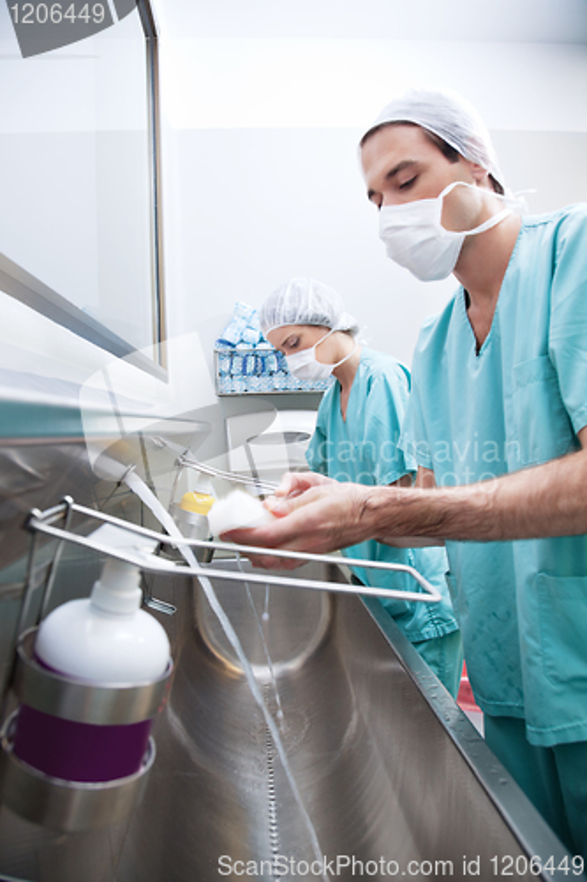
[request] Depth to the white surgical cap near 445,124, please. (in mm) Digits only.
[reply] 1007
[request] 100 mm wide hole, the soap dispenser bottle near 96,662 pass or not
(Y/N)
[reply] Y
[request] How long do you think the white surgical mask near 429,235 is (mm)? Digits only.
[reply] 232
